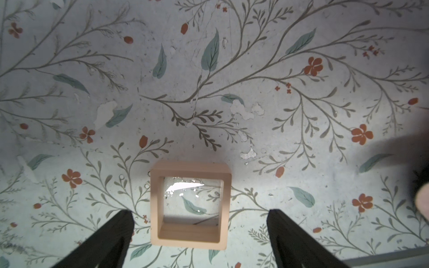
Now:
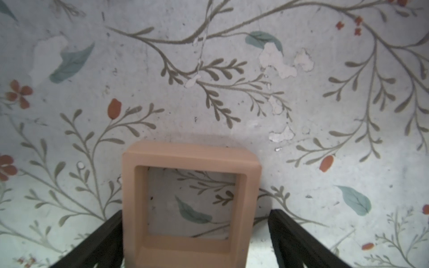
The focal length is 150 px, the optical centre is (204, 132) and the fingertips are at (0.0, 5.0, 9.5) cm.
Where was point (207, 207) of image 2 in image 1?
[203, 203]
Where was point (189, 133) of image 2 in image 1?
[189, 154]
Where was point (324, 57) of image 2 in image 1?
[270, 106]
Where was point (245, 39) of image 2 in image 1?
[221, 98]
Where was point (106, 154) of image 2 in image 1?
[137, 169]
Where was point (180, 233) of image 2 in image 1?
[186, 222]
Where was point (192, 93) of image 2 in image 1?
[190, 130]
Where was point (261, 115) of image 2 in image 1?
[234, 142]
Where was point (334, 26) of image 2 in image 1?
[274, 89]
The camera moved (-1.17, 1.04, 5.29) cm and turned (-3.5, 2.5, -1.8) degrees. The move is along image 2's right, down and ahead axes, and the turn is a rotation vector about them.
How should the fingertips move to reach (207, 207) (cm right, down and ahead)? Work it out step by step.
Same point in image 1: (203, 203)
Lens distortion: small, but non-square pixels can throw off triangulation
Depth ≈ 9.7 cm
Right of the camera ≈ 0.2 cm
Down from the camera ≈ 4.5 cm
From the fingertips = (right, down, depth) − fingertips = (0.2, 4.5, 9.7) − (0.0, 5.0, 9.5) = (0.2, -0.5, 0.2) cm
Between the fingers? yes
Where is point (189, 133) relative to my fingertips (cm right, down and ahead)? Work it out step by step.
Same point in image 1: (189, 154)
Lens distortion: small, but non-square pixels can throw off triangulation
Depth ≈ 8.9 cm
Right of the camera = (x − centre x) × depth / focal length = (189 − 204) × 8.9 / 150 = -0.9 cm
Down from the camera = (y − centre y) × depth / focal length = (133 − 132) × 8.9 / 150 = 0.1 cm
From the fingertips = (right, down, depth) − fingertips = (-0.9, 0.1, 8.9) − (0.0, 5.0, 9.5) = (-0.9, -4.9, -0.6) cm
Between the fingers? no
